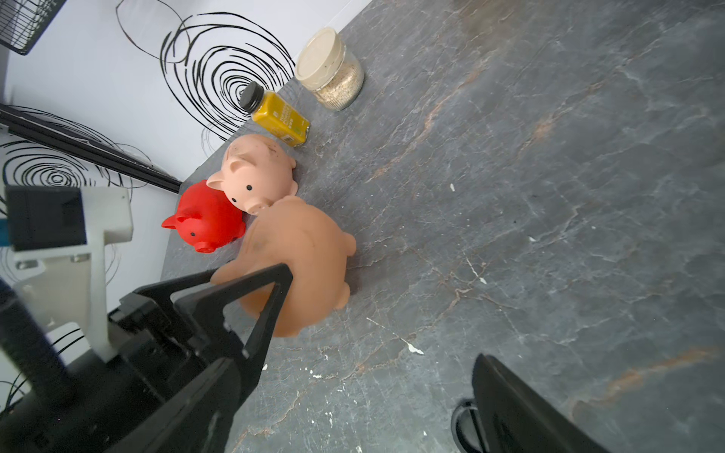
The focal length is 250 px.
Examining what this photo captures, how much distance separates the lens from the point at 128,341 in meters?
0.13

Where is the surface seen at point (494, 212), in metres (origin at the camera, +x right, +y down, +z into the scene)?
(0.125, -0.011, 0.226)

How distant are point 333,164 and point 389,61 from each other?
16.1cm

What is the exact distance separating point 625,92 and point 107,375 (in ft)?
1.25

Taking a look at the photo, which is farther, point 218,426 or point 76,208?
point 76,208

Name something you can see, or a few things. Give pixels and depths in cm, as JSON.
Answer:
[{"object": "round black plug", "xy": [465, 421], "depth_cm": 19.6}]

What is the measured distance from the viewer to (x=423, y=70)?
32.4 centimetres

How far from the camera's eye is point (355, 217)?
324mm

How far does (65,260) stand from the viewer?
12.6 cm

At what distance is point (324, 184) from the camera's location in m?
0.38

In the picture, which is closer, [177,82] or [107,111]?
[177,82]

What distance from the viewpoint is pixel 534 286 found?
195mm

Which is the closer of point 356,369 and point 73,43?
point 356,369

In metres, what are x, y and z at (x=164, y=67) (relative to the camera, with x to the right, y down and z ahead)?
(-0.417, -0.324, 0.554)

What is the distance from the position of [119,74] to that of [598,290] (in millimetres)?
862

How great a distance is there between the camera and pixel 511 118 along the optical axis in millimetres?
240

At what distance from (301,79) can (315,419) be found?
1.304 feet

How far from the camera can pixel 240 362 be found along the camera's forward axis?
15.0cm
